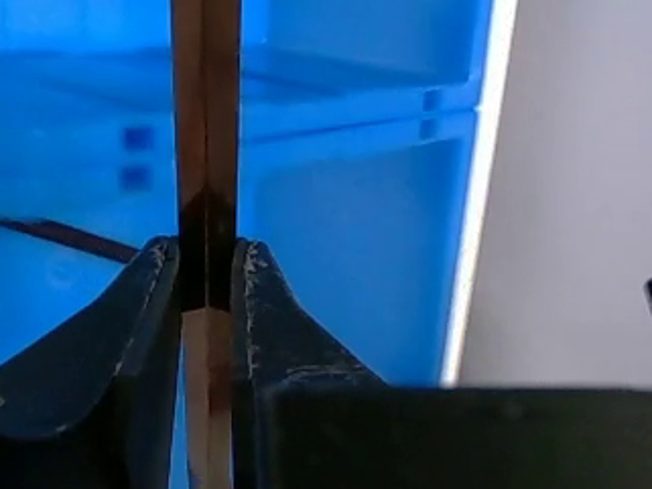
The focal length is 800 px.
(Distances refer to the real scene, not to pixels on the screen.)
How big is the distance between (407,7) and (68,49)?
137mm

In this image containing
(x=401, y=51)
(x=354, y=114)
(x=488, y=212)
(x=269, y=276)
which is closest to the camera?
(x=269, y=276)

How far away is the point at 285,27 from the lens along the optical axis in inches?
14.35

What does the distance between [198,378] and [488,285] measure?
0.55m

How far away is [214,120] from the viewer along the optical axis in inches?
5.02

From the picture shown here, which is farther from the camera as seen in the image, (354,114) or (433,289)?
(433,289)

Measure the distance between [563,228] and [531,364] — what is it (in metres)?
0.12

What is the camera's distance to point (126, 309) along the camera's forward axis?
10.4 cm

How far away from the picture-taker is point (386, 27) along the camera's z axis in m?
0.33

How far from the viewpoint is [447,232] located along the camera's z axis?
0.34 meters

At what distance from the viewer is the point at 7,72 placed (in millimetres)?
239

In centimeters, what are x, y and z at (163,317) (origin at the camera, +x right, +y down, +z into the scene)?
(-2.3, 1.0, 11.1)

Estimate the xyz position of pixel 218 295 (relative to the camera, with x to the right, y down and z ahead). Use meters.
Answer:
(-0.020, 0.009, 0.147)

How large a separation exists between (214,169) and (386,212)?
223mm

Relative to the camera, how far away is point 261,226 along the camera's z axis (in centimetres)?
40.0

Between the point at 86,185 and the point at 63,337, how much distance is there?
101mm

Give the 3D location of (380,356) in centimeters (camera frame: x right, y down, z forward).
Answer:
(2.4, 4.9, 36.9)

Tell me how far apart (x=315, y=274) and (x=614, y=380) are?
1.133ft

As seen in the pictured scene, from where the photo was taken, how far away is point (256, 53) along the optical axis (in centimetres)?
34.2

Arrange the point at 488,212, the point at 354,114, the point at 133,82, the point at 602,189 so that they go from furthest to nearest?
the point at 488,212 → the point at 602,189 → the point at 354,114 → the point at 133,82

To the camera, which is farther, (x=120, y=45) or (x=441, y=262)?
(x=441, y=262)

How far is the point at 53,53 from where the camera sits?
0.925 feet

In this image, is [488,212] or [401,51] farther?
[488,212]
